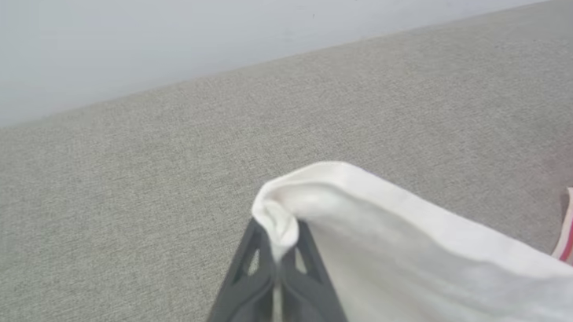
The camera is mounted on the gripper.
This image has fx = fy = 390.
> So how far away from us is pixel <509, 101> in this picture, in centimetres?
33 cm.
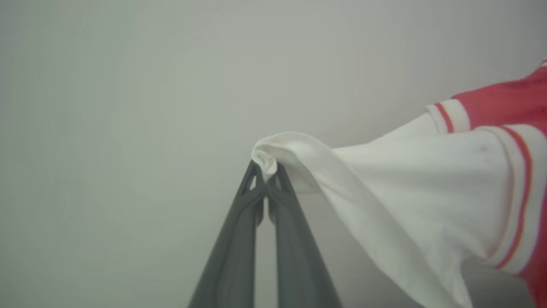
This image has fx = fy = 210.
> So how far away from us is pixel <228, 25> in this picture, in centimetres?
27 cm.
